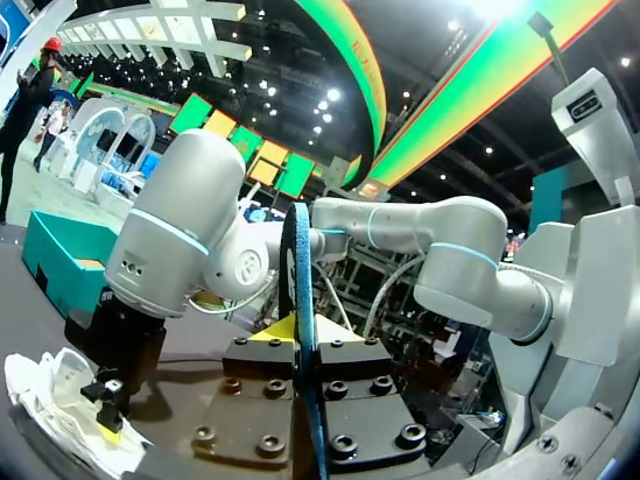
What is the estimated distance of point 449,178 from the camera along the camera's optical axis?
5.919 metres

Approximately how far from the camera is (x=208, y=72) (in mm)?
5251

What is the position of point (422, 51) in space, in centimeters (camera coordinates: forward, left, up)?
(323.8, -190.5, 339.3)

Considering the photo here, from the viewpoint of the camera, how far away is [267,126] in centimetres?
678.2

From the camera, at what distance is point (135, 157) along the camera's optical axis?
14.034 feet

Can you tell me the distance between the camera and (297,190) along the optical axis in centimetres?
689.8

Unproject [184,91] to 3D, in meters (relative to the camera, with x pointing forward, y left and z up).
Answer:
(5.917, 4.300, 4.648)

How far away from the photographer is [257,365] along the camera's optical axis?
0.251 feet

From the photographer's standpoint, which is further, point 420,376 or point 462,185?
point 462,185

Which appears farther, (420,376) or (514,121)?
(514,121)

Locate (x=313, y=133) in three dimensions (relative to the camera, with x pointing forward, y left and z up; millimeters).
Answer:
(6646, 198, 3060)

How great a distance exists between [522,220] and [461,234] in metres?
7.878

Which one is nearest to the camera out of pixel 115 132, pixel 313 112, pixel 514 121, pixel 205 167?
pixel 205 167

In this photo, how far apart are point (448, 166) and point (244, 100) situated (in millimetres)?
5916

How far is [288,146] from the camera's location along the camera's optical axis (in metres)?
7.016

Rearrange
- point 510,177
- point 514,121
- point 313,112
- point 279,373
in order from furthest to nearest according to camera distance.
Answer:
1. point 313,112
2. point 510,177
3. point 514,121
4. point 279,373

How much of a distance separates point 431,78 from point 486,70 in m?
1.452

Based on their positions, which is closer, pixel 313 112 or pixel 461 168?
pixel 461 168

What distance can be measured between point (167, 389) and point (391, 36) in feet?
16.862

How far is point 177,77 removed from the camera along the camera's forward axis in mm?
5365

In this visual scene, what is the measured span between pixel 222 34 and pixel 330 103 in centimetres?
322.5

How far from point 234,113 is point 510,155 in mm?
7605

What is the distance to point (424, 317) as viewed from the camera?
2.295 meters
